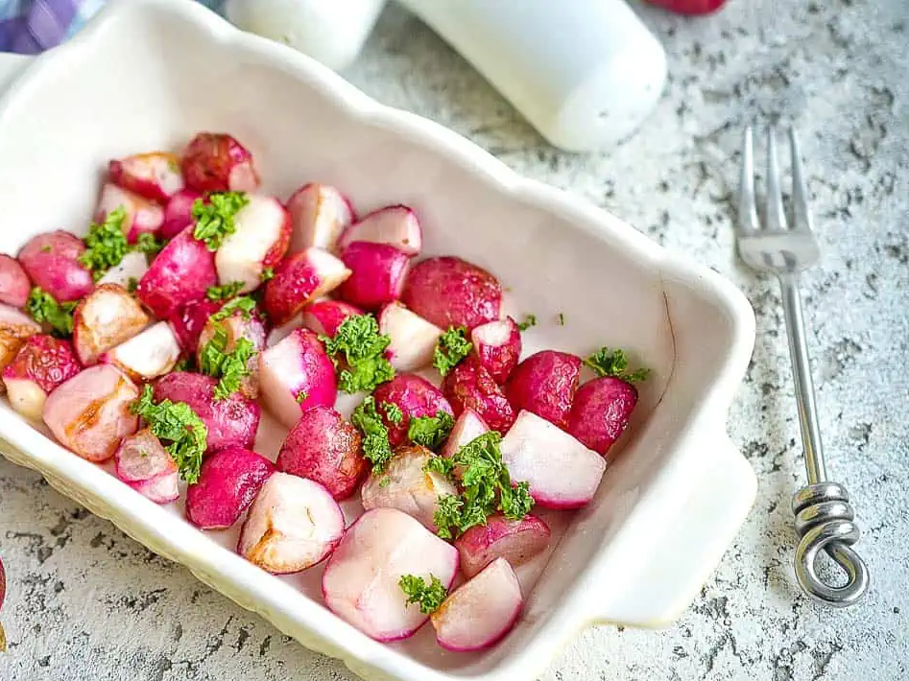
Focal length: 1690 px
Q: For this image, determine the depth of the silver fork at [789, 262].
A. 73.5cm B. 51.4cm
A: B
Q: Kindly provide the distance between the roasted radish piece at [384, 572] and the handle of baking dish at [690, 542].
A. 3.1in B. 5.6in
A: A
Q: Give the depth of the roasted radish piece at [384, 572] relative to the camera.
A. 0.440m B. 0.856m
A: A
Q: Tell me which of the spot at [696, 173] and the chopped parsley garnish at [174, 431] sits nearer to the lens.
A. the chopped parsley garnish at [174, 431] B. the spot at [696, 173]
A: A
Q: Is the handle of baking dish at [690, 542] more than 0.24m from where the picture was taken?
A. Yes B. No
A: A
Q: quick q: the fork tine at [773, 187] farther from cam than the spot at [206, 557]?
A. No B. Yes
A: B
